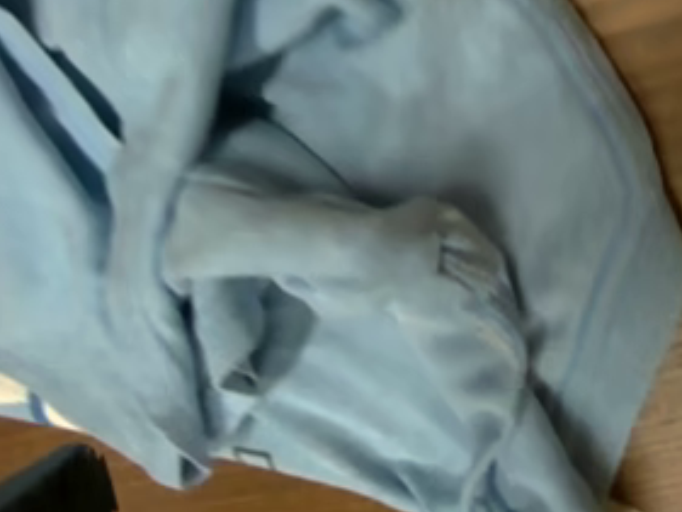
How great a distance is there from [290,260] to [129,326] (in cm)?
6.2

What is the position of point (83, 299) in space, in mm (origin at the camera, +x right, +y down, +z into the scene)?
(-75, 12, 244)

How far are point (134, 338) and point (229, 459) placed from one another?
9.2 cm

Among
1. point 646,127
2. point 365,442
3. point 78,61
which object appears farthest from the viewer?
point 365,442

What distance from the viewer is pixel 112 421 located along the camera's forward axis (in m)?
0.256

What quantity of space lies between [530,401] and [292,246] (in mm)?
85

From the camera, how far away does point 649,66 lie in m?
0.174

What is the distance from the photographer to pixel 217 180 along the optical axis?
18.8 centimetres

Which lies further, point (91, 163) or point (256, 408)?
point (256, 408)

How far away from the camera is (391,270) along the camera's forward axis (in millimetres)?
177

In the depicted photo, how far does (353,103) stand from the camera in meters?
0.206

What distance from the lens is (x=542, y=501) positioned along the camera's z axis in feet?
0.723

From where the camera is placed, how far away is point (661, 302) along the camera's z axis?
0.198 m

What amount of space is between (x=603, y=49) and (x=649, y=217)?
43 mm

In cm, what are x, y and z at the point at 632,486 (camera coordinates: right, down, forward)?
(8.5, 6.7, 22.6)

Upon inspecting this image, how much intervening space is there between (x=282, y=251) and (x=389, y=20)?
64 millimetres

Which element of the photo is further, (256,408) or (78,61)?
(256,408)

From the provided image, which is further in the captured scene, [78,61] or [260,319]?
[260,319]

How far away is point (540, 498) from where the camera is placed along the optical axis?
0.221 metres

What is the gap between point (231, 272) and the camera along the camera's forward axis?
7.34 inches

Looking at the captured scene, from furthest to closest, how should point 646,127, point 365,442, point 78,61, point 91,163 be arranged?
1. point 365,442
2. point 91,163
3. point 78,61
4. point 646,127

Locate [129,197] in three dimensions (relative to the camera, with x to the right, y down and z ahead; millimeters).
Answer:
(-51, -15, 200)

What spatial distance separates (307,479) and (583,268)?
5.23 inches
